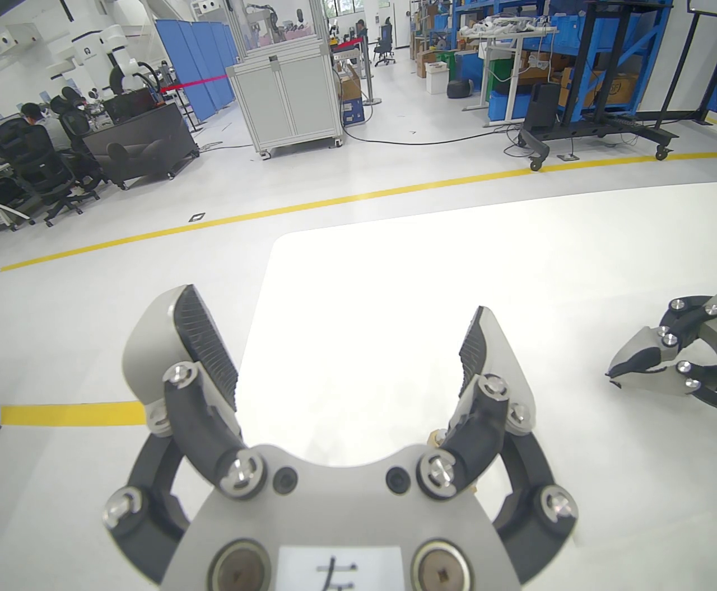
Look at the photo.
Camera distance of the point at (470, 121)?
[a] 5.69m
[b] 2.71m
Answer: [b] 2.71m
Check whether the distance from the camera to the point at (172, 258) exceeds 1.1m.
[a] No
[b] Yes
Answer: [b] Yes
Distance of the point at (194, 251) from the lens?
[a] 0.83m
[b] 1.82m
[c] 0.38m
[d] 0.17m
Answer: [b] 1.82m
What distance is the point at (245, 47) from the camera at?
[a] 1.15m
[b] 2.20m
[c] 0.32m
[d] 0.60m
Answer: [b] 2.20m
